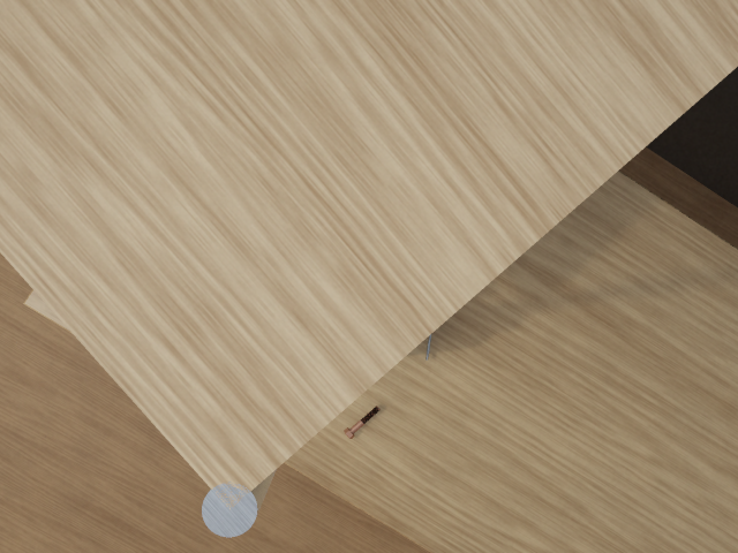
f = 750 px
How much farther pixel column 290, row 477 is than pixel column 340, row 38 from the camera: 1326 mm.
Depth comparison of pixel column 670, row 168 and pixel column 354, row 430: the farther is pixel column 670, row 168.
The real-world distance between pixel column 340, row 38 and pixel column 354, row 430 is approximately 735 mm.
